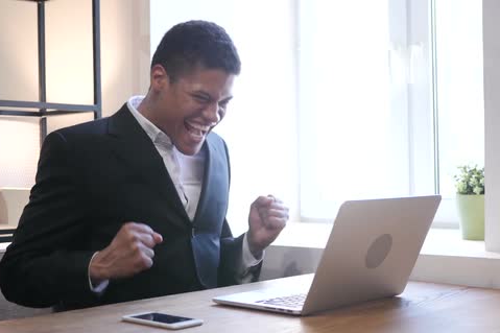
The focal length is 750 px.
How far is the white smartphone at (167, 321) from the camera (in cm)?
134.6
